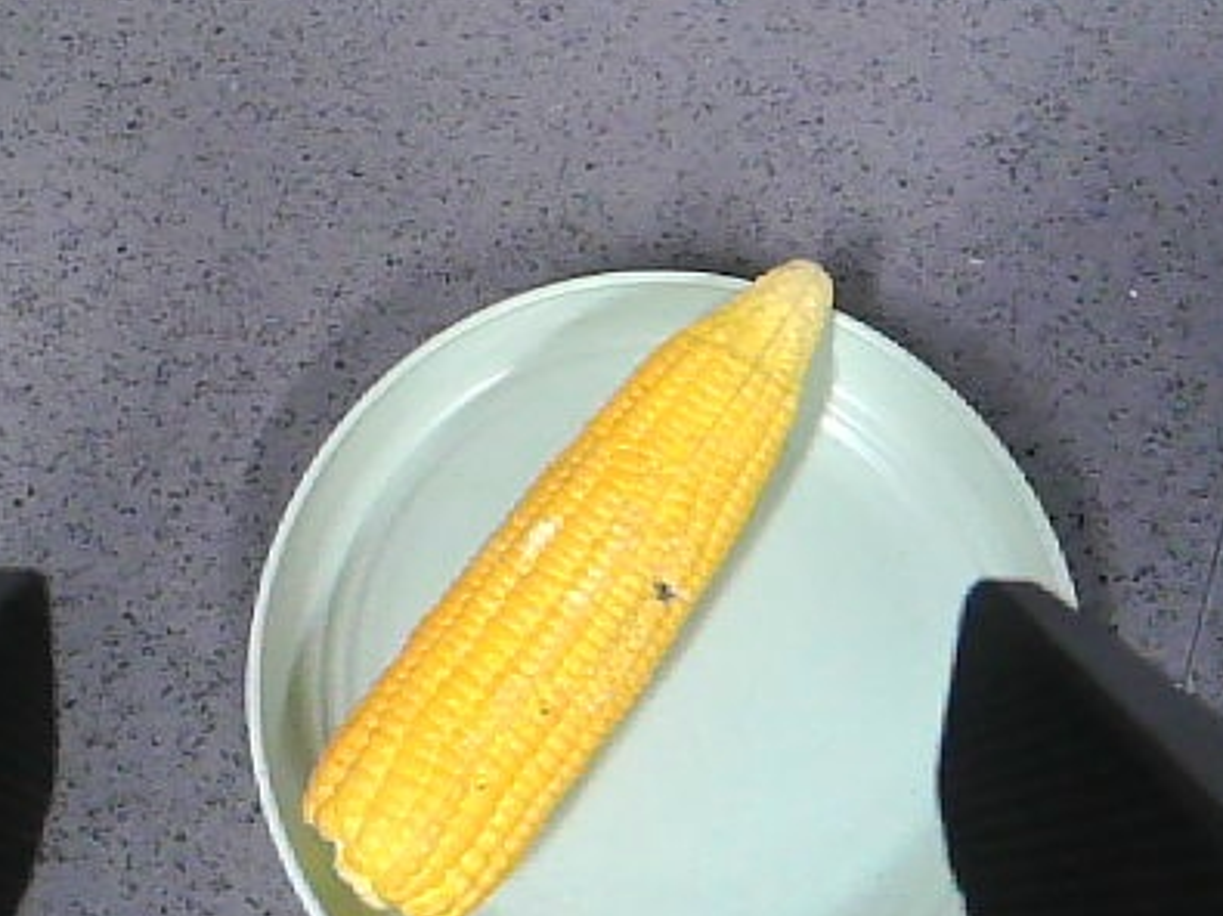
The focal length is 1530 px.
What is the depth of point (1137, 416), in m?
0.399
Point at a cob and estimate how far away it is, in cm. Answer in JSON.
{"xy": [509, 685], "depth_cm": 33.8}
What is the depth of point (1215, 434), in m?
0.395
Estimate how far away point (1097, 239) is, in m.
0.419
